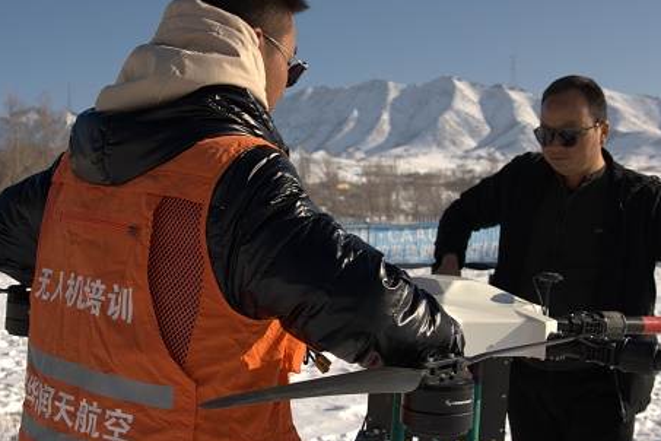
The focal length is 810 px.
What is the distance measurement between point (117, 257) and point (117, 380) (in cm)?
23

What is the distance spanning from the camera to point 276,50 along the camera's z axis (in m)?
1.75

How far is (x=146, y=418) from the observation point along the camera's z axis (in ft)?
4.76

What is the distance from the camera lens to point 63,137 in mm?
64135

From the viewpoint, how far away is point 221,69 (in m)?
1.52

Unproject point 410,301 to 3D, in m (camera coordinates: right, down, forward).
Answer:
(0.14, 0.14, 1.44)

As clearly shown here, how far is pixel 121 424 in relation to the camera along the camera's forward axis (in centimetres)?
147

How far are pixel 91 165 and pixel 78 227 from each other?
13cm

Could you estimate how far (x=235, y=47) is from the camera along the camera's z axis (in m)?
1.57

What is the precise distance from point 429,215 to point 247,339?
5314 cm

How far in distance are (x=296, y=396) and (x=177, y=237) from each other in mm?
350

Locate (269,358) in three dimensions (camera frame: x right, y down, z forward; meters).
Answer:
(-0.12, 0.26, 1.51)

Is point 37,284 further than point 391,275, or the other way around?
point 37,284

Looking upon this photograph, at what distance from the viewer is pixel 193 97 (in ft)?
4.92

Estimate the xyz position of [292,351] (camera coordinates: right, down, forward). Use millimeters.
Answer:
(-77, 261, 1616)

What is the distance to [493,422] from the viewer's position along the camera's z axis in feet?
7.65

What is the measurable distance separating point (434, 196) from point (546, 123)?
63180mm

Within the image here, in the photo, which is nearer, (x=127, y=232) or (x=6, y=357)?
(x=127, y=232)

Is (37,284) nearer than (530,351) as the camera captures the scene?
Yes

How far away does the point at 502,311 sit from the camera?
7.67 ft

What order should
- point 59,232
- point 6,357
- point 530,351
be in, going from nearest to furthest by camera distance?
point 59,232, point 530,351, point 6,357

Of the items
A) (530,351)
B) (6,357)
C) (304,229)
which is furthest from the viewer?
(6,357)

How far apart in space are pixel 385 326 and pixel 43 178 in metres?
0.97
